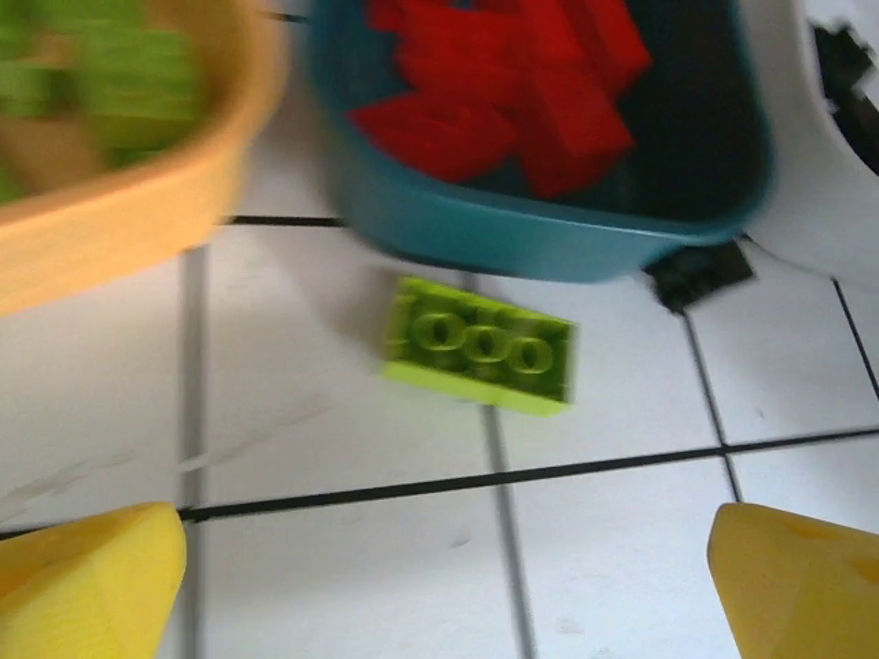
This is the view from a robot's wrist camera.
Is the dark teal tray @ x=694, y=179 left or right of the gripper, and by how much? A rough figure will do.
4 inches to the right
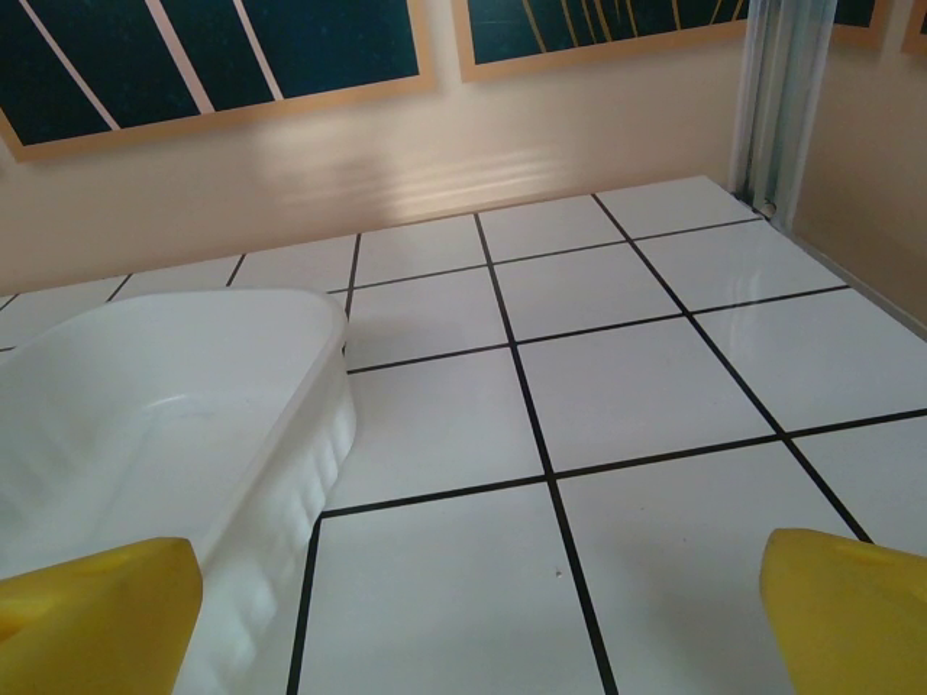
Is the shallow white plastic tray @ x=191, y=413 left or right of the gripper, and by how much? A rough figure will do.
6 inches to the left
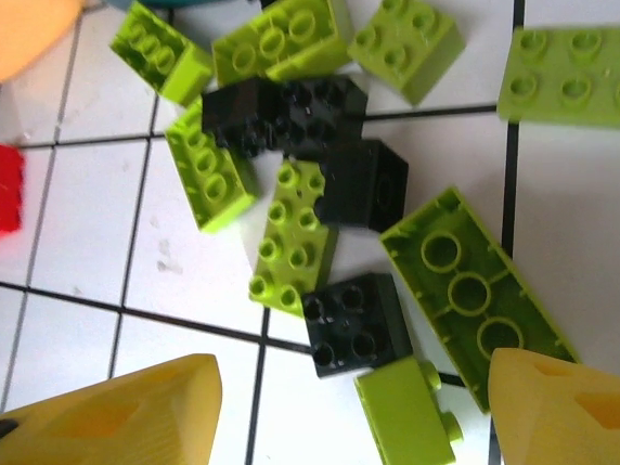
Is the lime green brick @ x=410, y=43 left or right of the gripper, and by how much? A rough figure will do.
1 inch to the right
